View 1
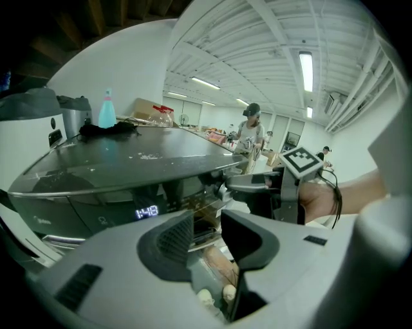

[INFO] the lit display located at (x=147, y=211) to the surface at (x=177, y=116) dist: 20.7 ft.
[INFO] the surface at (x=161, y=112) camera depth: 2.5 ft.
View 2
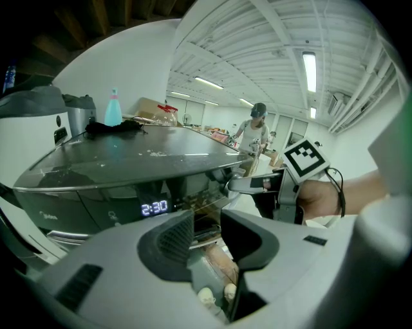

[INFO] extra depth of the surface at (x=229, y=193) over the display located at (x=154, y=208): 0.3 ft.
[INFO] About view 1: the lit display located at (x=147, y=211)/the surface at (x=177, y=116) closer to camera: The lit display located at (x=147, y=211).
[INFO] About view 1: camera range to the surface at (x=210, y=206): 0.7 ft.
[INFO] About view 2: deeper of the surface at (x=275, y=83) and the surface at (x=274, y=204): The surface at (x=275, y=83).
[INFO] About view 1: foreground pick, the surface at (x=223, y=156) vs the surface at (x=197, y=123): The surface at (x=223, y=156).
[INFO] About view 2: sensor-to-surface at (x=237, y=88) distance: 10.9 ft.
